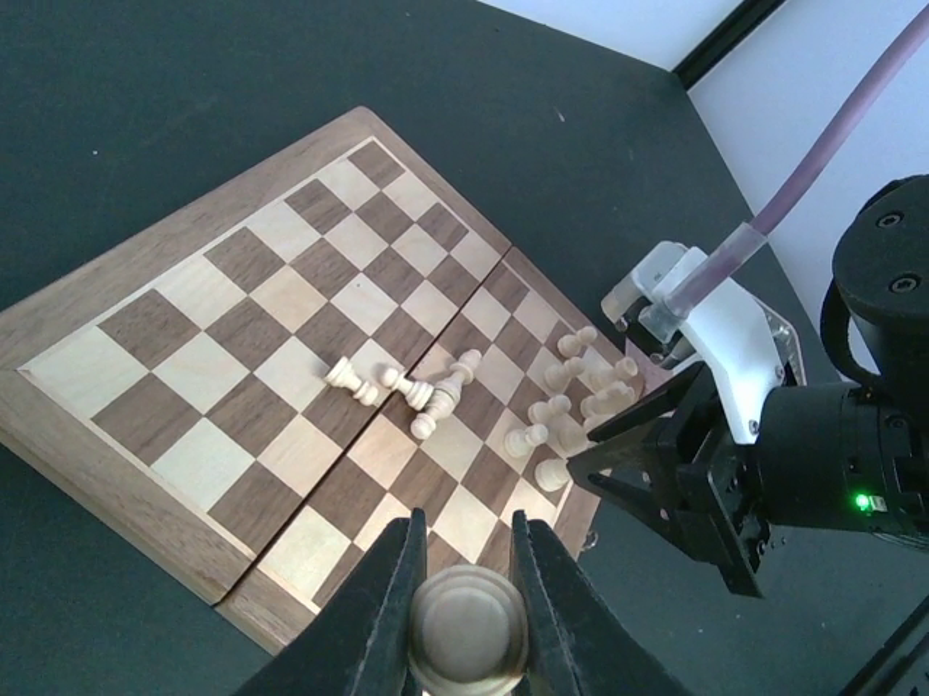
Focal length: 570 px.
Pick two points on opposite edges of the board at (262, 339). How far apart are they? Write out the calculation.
True size ~ 14.1 cm
Opposite edges: (137, 237), (365, 424)
Apparent size = sqrt((365 - 137)**2 + (424 - 237)**2) = 295 px
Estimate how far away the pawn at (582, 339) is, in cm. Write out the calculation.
True size ~ 2.9 cm
Opposite edges: (559, 351), (597, 333)
Apparent size = sqrt((597 - 559)**2 + (351 - 333)**2) = 42 px
Distance from the camera = focal length * true size / apparent size = 570 * 2.9 / 42 = 39.4 cm
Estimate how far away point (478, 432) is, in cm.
32.7
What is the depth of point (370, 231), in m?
0.347
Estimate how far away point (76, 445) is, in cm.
22.2
